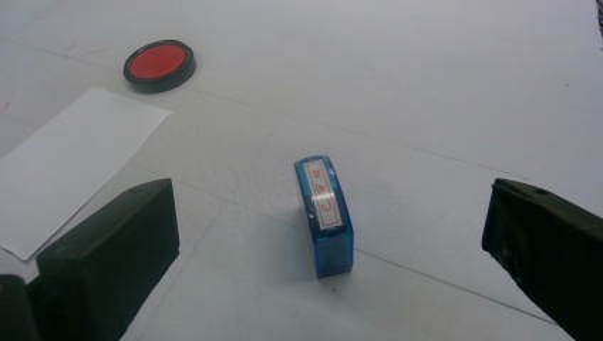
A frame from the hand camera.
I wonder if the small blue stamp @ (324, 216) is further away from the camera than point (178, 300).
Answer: No.
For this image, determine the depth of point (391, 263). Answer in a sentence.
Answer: Point (391, 263) lies at roughly 18 centimetres from the camera.
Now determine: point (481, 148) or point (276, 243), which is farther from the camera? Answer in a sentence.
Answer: Of point (481, 148) and point (276, 243), the more distant from the viewpoint is point (481, 148).
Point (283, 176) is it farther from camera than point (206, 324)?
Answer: Yes.
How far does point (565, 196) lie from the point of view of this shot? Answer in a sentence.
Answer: Seen from the camera, point (565, 196) lies at a depth of 20 centimetres.
